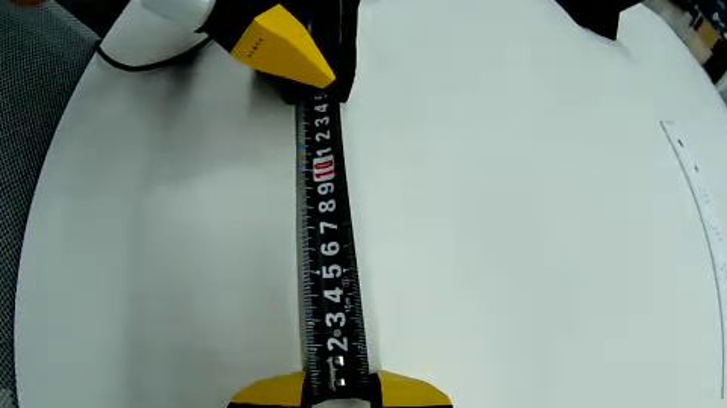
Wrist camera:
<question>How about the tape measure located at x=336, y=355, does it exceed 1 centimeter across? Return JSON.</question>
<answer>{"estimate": true}</answer>
